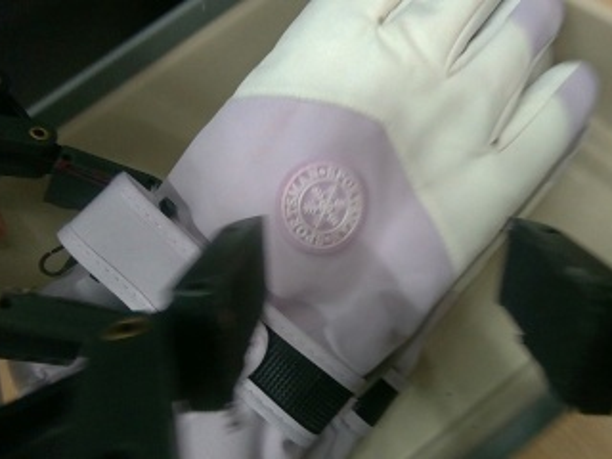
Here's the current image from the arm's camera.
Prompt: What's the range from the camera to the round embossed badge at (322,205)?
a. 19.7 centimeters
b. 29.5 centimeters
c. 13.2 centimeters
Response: c

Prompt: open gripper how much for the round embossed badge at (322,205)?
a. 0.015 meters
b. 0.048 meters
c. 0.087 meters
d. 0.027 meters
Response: d

